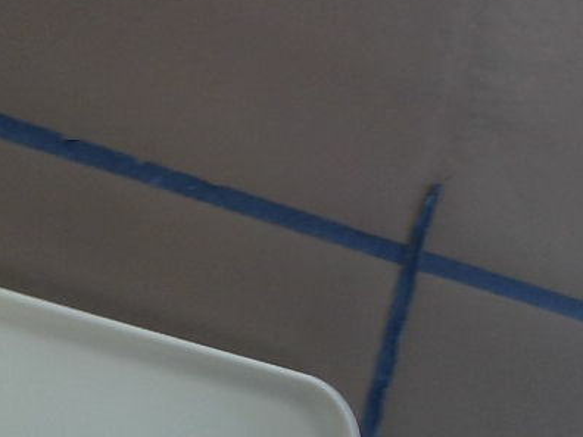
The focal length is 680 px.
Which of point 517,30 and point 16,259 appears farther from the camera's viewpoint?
point 517,30

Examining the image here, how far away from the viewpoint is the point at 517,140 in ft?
1.14

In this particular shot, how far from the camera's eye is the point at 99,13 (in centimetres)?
30.7

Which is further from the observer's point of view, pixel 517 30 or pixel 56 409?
pixel 517 30

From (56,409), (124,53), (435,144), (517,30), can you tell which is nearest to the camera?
(56,409)

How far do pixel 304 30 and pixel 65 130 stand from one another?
0.12 metres

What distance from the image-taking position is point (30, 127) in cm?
29.3

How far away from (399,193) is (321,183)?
3.9cm

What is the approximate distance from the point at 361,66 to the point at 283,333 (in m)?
0.13

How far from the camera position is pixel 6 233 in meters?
0.28

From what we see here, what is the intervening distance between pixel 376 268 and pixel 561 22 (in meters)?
0.18

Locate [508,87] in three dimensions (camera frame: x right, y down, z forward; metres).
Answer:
(0.114, -0.069, 0.352)

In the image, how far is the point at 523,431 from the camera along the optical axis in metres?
0.33

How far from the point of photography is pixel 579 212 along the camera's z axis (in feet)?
1.15

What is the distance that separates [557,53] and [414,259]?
0.14 metres

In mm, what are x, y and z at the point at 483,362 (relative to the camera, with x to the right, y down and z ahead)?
(92, 69, 326)

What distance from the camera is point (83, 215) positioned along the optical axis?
0.29 metres

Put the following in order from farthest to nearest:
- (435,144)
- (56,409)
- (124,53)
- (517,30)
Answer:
(517,30), (435,144), (124,53), (56,409)

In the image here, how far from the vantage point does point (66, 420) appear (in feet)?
0.91

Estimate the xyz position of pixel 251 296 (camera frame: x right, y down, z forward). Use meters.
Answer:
(-0.018, 0.034, 0.304)

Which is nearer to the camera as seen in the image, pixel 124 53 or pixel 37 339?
pixel 37 339

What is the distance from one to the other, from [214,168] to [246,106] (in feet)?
0.11

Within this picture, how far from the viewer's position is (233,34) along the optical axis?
321mm
